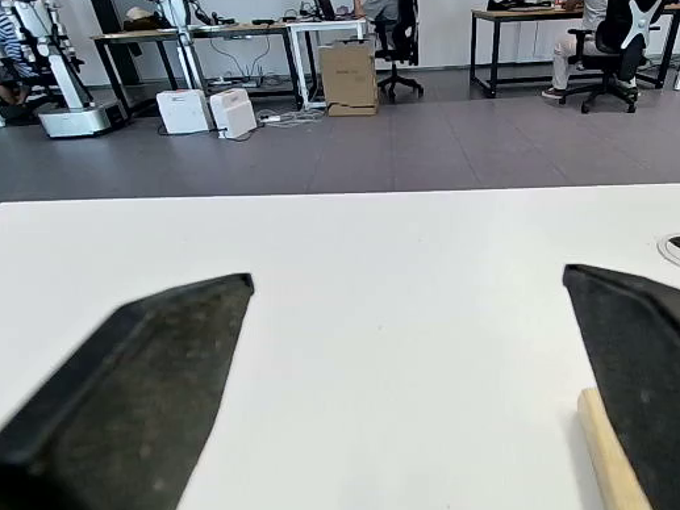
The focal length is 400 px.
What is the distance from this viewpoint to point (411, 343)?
26.8 cm

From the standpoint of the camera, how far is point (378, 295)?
31.6 cm

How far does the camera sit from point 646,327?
0.061 meters

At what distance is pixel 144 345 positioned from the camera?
64 millimetres

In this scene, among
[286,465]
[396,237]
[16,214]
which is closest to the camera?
[286,465]

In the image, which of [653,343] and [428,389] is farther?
[428,389]

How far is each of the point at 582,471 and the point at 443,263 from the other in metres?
0.189

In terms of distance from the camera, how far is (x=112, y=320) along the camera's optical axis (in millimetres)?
68

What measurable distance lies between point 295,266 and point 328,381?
13.8cm

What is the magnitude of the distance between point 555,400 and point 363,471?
0.117 metres

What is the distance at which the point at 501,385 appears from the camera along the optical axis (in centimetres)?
23.0

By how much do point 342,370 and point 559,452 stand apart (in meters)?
0.130

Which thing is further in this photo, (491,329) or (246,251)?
(246,251)

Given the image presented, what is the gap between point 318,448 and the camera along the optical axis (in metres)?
0.212

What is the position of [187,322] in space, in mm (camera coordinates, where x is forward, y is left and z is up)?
(75, 27, -12)

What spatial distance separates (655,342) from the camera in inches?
2.33

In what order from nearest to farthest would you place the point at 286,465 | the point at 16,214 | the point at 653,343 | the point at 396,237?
1. the point at 653,343
2. the point at 286,465
3. the point at 396,237
4. the point at 16,214

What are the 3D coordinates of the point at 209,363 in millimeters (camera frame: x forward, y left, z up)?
(81, 25, -21)

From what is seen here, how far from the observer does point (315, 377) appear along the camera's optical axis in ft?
0.831

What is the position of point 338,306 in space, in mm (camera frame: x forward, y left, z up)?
(309, 0, -40)

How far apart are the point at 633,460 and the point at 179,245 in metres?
0.423

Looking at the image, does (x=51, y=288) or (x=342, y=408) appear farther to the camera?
(x=51, y=288)

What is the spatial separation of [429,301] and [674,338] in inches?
9.81
